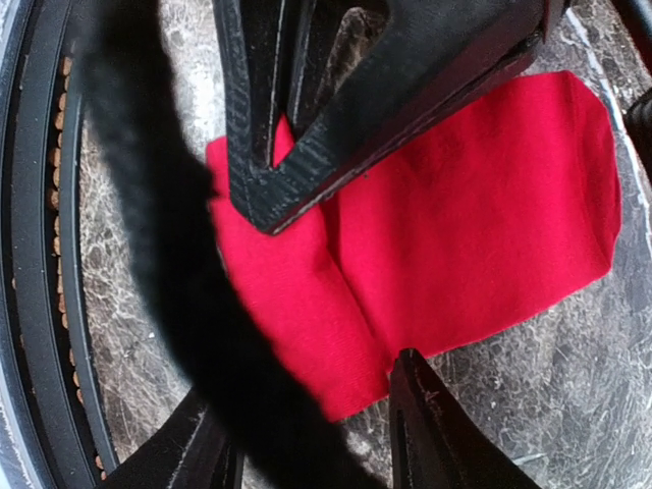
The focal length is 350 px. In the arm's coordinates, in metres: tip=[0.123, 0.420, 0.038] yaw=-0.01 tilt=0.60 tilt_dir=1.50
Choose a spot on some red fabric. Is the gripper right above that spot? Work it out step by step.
Red fabric: at (483, 223)
Going straight down, the gripper lands at: (317, 343)
Offset right in the picture ~ 0.054 m
Offset up in the picture ~ 0.037 m
Picture right, in the arm's axes = (cos(yaw), sin(yaw)) = (cos(-0.01), sin(-0.01)) = (1.000, -0.010)
Picture up, in the arm's axes = (-sin(yaw), cos(yaw)) = (0.010, 1.000)
Move = offset right * picture right + offset up * picture up = 0.054 * (1.000, -0.010) + 0.037 * (0.010, 1.000) = (0.054, 0.036) m
Goal = tip + move = (0.123, 0.420) + (0.054, 0.036) = (0.177, 0.456) m
Length of the move = sqrt(0.054**2 + 0.036**2) = 0.065 m
Lined up (within 0.02 m)? 0.065 >= 0.02, so no
